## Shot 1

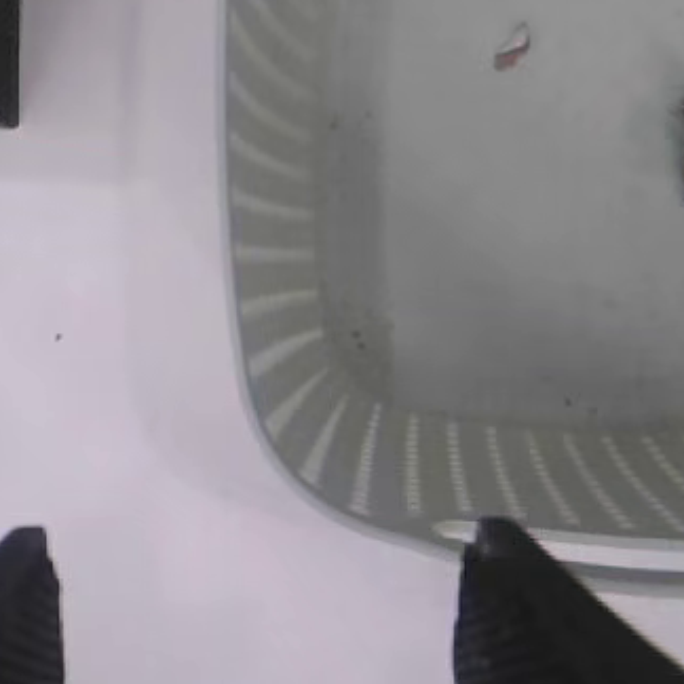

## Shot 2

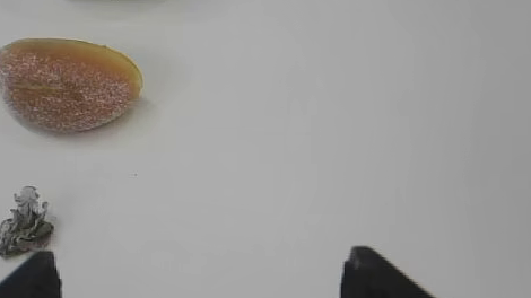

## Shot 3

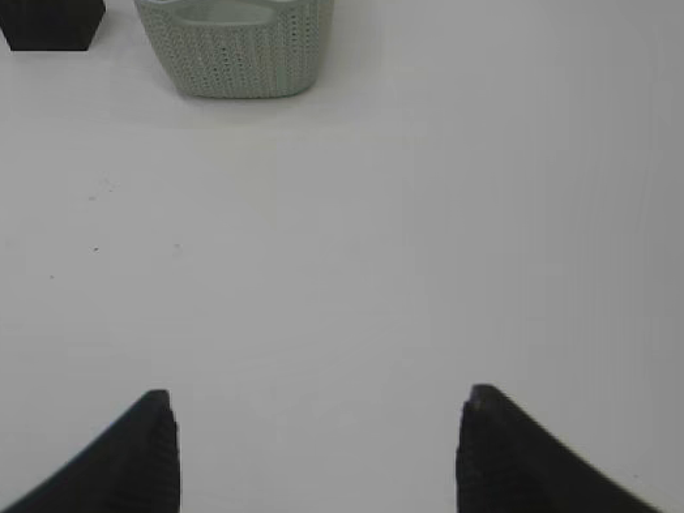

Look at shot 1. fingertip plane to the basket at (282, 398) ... 3.6 inches
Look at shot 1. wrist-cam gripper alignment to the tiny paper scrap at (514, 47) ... Right: 2.9 inches / up: 1.1 inches
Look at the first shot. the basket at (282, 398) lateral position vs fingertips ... Right: 0.3 inches
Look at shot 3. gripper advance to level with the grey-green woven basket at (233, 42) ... 16.0 inches
